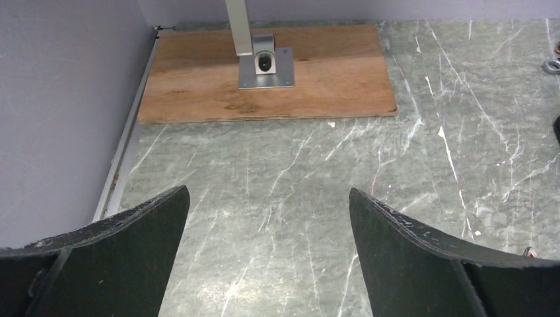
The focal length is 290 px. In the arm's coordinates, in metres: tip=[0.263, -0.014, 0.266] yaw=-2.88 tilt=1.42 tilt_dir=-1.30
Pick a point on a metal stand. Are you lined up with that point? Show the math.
Metal stand: pixel (265, 59)
Where the gripper would land if lowered straight down: (278, 273)
Offset right in the picture ~ -0.026 m
Offset up in the picture ~ 0.327 m
Picture right, in the arm's axes = (cos(yaw), sin(yaw)) = (cos(-2.88), sin(-2.88)) = (-0.966, -0.259)
Picture up, in the arm's axes = (-sin(yaw), cos(yaw)) = (0.259, -0.966)
Move = offset right * picture right + offset up * picture up = -0.026 * (-0.966, -0.259) + 0.327 * (0.259, -0.966) = (0.110, -0.309) m
New position = tip + move = (0.263, -0.014) + (0.110, -0.309) = (0.373, -0.323) m
Distance to move = sqrt(0.110**2 + (-0.309)**2) = 0.328 m
Lined up (within 0.02 m)? 0.328 >= 0.02, so no
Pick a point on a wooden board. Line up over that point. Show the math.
Wooden board: pixel (343, 89)
Where the gripper would land if lowered straight down: (278, 273)
Offset right in the picture ~ 0.108 m
Offset up in the picture ~ 0.300 m
Picture right, in the arm's axes = (cos(yaw), sin(yaw)) = (cos(-2.88), sin(-2.88)) = (-0.966, -0.259)
Picture up, in the arm's axes = (-sin(yaw), cos(yaw)) = (0.259, -0.966)
Move = offset right * picture right + offset up * picture up = 0.108 * (-0.966, -0.259) + 0.300 * (0.259, -0.966) = (-0.027, -0.318) m
New position = tip + move = (0.263, -0.014) + (-0.027, -0.318) = (0.236, -0.332) m
Distance to move = sqrt((-0.027)**2 + (-0.318)**2) = 0.319 m
Lined up before moving (within 0.02 m)? 0.319 >= 0.02, so no
